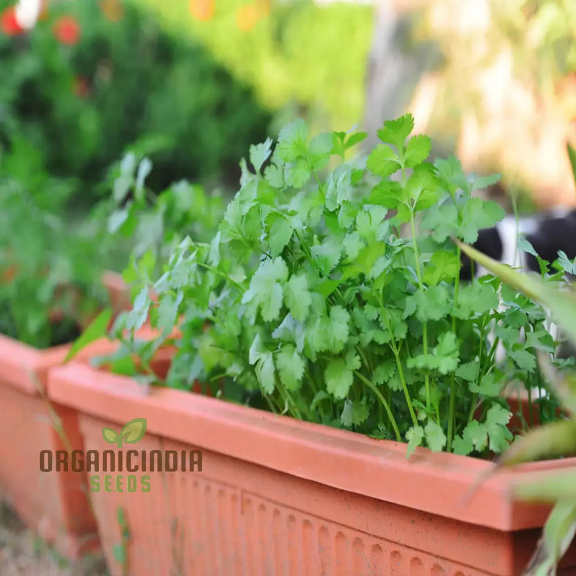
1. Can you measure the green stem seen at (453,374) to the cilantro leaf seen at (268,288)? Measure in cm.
Straight line: 15.7 cm.
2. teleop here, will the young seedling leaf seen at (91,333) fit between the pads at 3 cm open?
yes
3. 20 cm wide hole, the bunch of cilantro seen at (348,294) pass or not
no
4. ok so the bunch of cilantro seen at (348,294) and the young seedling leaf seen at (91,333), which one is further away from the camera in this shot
The young seedling leaf, I'd say.
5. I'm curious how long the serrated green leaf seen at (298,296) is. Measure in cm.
3.4 cm, roughly.
